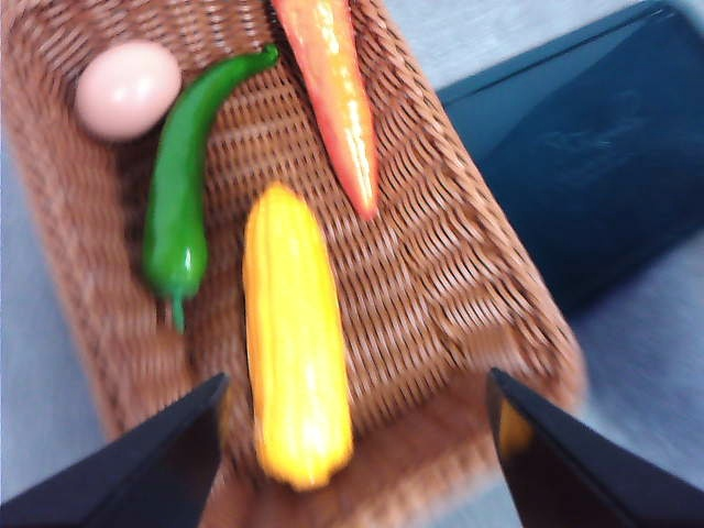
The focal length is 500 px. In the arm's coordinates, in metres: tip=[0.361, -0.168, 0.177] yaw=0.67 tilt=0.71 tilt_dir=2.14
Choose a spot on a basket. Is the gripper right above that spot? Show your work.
Basket: at (440, 275)
Going straight down, the gripper lands at: (342, 411)
Offset right in the image ~ 0.054 m
Offset up in the image ~ 0.073 m
Image right, in the arm's axes = (cos(yaw), sin(yaw)) = (cos(0.67), sin(0.67)) = (0.784, 0.621)
Image up, in the arm's axes = (-sin(yaw), cos(yaw)) = (-0.621, 0.784)
Move = offset right * image right + offset up * image up = 0.054 * (0.784, 0.621) + 0.073 * (-0.621, 0.784) = (-0.003, 0.091) m
Goal = tip + move = (0.361, -0.168) + (-0.003, 0.091) = (0.358, -0.077) m
Length of the move = sqrt((-0.003)**2 + 0.091**2) = 0.091 m
Lined up (within 0.02 m)? 0.091 >= 0.02, so no
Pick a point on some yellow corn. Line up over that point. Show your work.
Yellow corn: at (292, 337)
Going straight down, the gripper lands at: (342, 411)
Offset right in the image ~ -0.024 m
Offset up in the image ~ 0.031 m
Image right, in the arm's axes = (cos(yaw), sin(yaw)) = (cos(0.67), sin(0.67)) = (0.784, 0.621)
Image up, in the arm's axes = (-sin(yaw), cos(yaw)) = (-0.621, 0.784)
Move = offset right * image right + offset up * image up = -0.024 * (0.784, 0.621) + 0.031 * (-0.621, 0.784) = (-0.038, 0.009) m
Goal = tip + move = (0.361, -0.168) + (-0.038, 0.009) = (0.323, -0.159) m
Length of the move = sqrt((-0.038)**2 + 0.009**2) = 0.039 m
Lined up to begin with (within 0.02 m)? 0.039 >= 0.02, so no
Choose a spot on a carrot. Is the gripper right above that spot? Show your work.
Carrot: at (329, 89)
Going straight down, the gripper lands at: (342, 411)
Offset right in the image ~ -0.009 m
Offset up in the image ~ 0.166 m
Image right, in the arm's axes = (cos(yaw), sin(yaw)) = (cos(0.67), sin(0.67)) = (0.784, 0.621)
Image up, in the arm's axes = (-sin(yaw), cos(yaw)) = (-0.621, 0.784)
Move = offset right * image right + offset up * image up = -0.009 * (0.784, 0.621) + 0.166 * (-0.621, 0.784) = (-0.110, 0.125) m
Goal = tip + move = (0.361, -0.168) + (-0.110, 0.125) = (0.251, -0.043) m
Length of the move = sqrt((-0.110)**2 + 0.125**2) = 0.167 m
Lined up (within 0.02 m)? 0.167 >= 0.02, so no
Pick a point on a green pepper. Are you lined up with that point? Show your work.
Green pepper: at (182, 197)
Going straight down, the gripper lands at: (342, 411)
Offset right in the image ~ -0.082 m
Offset up in the image ~ 0.104 m
Image right, in the arm's axes = (cos(yaw), sin(yaw)) = (cos(0.67), sin(0.67)) = (0.784, 0.621)
Image up, in the arm's axes = (-sin(yaw), cos(yaw)) = (-0.621, 0.784)
Move = offset right * image right + offset up * image up = -0.082 * (0.784, 0.621) + 0.104 * (-0.621, 0.784) = (-0.129, 0.031) m
Goal = tip + move = (0.361, -0.168) + (-0.129, 0.031) = (0.232, -0.137) m
Length of the move = sqrt((-0.129)**2 + 0.031**2) = 0.133 m
Lined up (within 0.02 m)? 0.133 >= 0.02, so no
